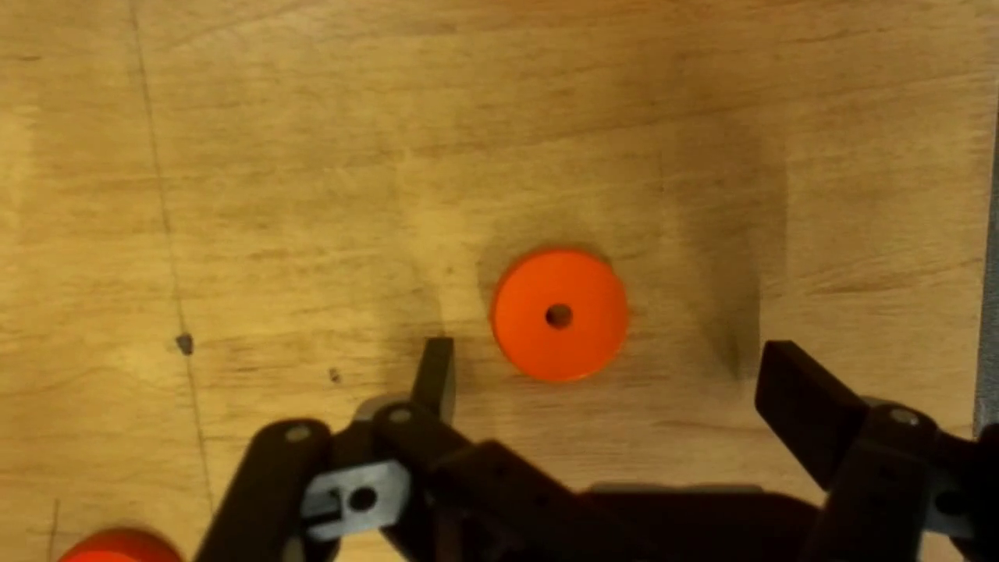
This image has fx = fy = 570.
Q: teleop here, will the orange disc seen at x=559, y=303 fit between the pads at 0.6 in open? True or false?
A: False.
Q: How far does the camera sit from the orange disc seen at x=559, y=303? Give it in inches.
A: 6.0
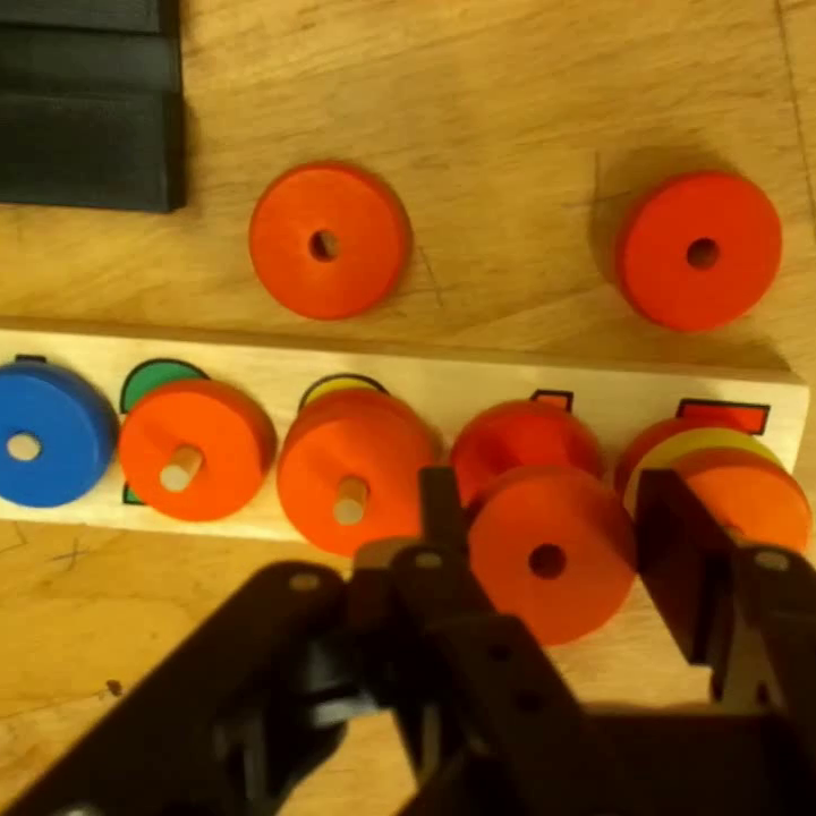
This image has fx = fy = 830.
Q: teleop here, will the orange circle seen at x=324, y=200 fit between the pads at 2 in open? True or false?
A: True.
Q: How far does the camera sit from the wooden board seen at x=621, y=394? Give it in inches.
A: 8.0
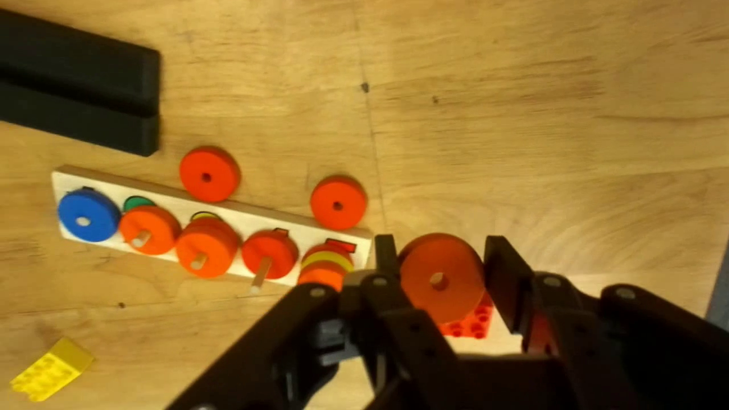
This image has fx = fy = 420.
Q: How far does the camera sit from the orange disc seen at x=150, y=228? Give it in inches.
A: 10.8
